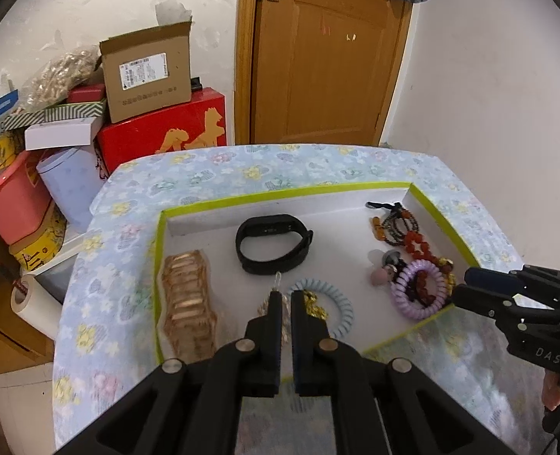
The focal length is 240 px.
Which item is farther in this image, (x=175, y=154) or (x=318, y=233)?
(x=175, y=154)

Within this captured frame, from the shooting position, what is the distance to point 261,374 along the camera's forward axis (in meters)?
0.066

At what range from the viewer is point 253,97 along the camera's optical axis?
2.631ft

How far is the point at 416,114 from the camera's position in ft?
3.585

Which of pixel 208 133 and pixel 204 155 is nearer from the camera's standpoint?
pixel 204 155

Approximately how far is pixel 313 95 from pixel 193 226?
3.019 feet

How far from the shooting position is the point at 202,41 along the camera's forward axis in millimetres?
579

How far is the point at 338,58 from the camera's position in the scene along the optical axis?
815 mm

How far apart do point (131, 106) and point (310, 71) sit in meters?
0.683

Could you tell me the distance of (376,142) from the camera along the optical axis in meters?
1.340

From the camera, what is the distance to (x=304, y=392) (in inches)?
2.50

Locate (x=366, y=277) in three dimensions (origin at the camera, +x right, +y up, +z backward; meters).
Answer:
(0.075, -0.043, -0.195)

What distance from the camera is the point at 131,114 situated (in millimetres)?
507

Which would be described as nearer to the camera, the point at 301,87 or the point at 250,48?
the point at 250,48

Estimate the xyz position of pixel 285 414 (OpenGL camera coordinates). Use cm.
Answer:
(0.3, -11.9, -11.7)

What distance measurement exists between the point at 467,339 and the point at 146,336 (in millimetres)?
275

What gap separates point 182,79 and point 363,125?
99.4cm

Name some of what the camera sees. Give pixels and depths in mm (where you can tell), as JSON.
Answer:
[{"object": "pale blue floral cloth", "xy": [250, 172], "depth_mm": 292}, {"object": "black band", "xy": [273, 247]}, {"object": "white tray", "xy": [423, 218], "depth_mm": 244}]
